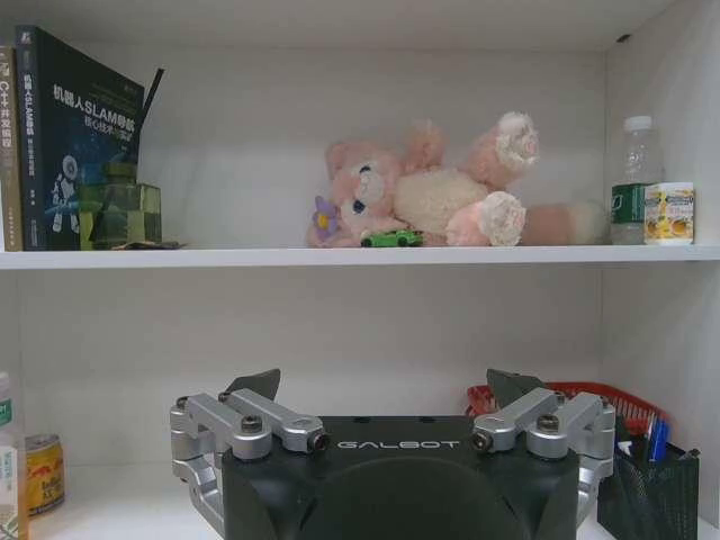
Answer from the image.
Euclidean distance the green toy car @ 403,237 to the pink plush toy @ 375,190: 10.5 centimeters
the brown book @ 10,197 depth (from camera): 50.5 centimeters
